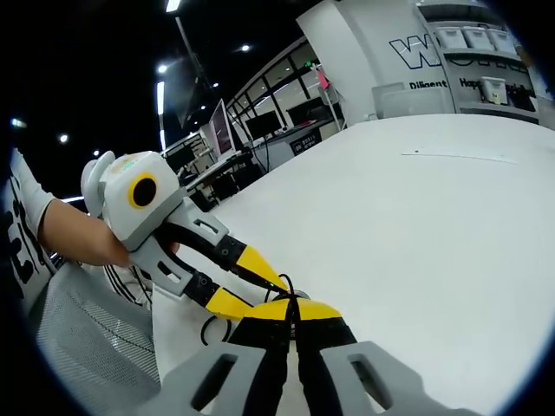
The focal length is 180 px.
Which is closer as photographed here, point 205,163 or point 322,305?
point 322,305

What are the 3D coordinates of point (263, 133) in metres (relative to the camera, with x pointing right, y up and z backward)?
(-0.322, 1.161, -2.462)

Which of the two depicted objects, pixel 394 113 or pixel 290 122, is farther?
pixel 290 122

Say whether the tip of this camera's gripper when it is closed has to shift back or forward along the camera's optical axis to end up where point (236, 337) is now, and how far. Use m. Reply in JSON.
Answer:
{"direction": "back", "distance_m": 0.063}

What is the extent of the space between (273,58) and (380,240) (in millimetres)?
4203

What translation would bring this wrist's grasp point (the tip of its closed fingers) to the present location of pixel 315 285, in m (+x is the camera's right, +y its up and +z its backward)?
(0.024, -0.008, -0.041)

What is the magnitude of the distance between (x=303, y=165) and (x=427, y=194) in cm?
41.2

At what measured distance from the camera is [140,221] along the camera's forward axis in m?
0.108

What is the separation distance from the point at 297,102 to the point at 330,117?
1486 mm

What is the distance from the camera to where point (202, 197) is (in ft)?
11.314

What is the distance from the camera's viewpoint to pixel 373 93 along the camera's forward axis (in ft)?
5.596

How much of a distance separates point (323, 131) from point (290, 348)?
2.405 metres

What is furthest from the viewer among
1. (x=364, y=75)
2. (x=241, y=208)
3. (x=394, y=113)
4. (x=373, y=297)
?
(x=364, y=75)

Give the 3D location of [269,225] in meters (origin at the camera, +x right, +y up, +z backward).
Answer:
(-0.028, -0.021, -0.312)

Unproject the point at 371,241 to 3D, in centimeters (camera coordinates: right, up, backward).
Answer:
(9.3, -3.0, -18.2)

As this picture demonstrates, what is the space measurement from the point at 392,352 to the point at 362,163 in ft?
1.230

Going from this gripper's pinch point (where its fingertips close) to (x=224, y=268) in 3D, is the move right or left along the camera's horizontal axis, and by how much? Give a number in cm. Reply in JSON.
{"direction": "left", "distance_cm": 5.9}

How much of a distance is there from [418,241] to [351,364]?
152 mm

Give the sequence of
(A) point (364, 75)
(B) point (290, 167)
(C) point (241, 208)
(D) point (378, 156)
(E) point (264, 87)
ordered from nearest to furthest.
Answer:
(D) point (378, 156)
(C) point (241, 208)
(B) point (290, 167)
(A) point (364, 75)
(E) point (264, 87)

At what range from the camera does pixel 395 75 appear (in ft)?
4.679

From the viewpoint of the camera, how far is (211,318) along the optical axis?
0.173 m

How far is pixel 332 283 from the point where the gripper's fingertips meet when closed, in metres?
0.053

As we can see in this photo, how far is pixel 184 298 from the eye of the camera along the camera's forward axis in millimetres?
225

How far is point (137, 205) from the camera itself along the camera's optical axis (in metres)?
0.105

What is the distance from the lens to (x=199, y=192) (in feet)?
11.265

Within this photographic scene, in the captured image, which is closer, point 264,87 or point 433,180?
point 433,180

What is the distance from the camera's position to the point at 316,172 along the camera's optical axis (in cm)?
44.3
